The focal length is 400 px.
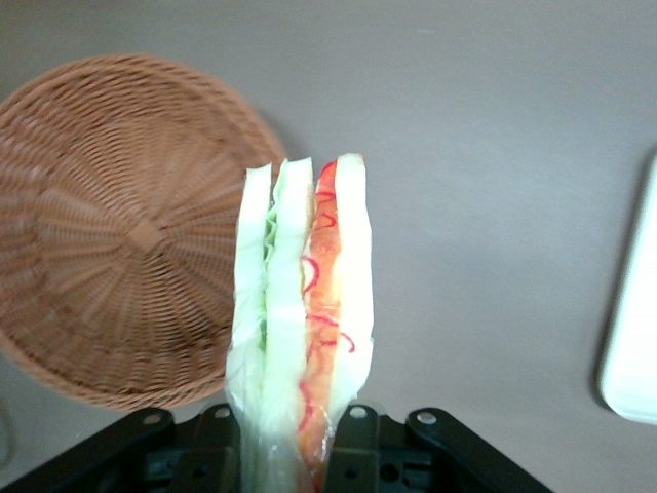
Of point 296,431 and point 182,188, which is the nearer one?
point 296,431

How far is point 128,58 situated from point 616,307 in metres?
0.482

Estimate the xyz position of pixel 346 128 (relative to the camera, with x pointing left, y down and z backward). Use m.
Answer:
(-0.014, -0.114, -0.368)

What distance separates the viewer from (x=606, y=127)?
1.192ft

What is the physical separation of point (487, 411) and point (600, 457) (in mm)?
122

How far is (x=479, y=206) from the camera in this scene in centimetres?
37.3

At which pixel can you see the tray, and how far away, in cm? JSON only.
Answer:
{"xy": [631, 338], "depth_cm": 37.7}

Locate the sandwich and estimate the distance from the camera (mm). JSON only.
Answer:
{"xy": [301, 318], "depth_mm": 125}

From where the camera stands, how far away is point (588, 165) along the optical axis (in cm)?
36.7

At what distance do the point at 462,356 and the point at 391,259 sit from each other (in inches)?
4.68

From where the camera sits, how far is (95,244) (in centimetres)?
36.9

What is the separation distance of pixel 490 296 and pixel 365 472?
33.0 cm

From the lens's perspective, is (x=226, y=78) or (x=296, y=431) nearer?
(x=296, y=431)

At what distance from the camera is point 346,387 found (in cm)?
11.9

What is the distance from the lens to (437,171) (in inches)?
14.58

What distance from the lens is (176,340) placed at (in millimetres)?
376

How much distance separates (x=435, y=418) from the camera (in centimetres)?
10.9

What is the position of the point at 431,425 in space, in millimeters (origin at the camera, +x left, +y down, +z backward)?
(-27, 47, -107)

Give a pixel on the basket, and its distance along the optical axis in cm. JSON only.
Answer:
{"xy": [112, 226], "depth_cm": 36.7}

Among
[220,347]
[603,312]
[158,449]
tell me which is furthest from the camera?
[603,312]
